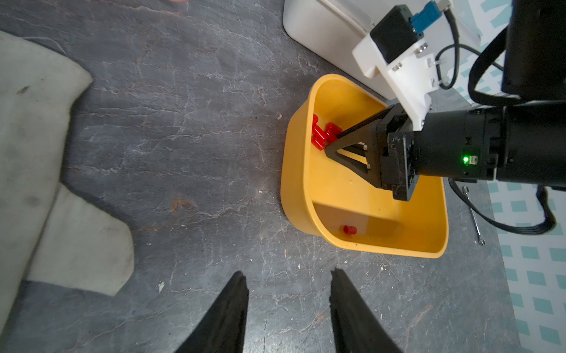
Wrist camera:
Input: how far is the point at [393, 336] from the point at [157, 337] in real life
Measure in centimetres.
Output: ~28.0 cm
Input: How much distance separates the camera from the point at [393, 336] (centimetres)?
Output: ~26.2 cm
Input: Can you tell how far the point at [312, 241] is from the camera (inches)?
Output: ~8.9 in
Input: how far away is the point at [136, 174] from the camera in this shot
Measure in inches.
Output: ~6.1 in
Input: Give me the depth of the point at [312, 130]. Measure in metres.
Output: ~0.249 m
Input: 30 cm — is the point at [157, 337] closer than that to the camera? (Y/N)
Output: Y
